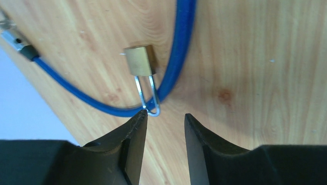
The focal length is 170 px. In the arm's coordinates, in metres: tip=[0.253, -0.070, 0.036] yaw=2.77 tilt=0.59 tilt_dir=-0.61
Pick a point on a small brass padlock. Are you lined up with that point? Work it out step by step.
Small brass padlock: at (140, 59)
Spot straight below the gripper: (180, 98)
Gap right in the picture: about -0.032 m
Gap up in the picture: about 0.041 m
Picture right, in the arm's axes = (cos(yaw), sin(yaw)) = (cos(2.77), sin(2.77)) = (-0.932, 0.363)
Picture up, in the arm's axes = (-sin(yaw), cos(yaw)) = (-0.363, -0.932)
Move = gap right * picture right + gap up * picture up = -0.032 * (-0.932, 0.363) + 0.041 * (-0.363, -0.932) = (0.015, -0.050) m
Target = tip + move = (0.253, -0.070) + (0.015, -0.050) = (0.268, -0.120) m
Length of the move = sqrt(0.015^2 + (-0.050)^2) = 0.052 m
Lined up (within 0.02 m)? 0.052 >= 0.02, so no
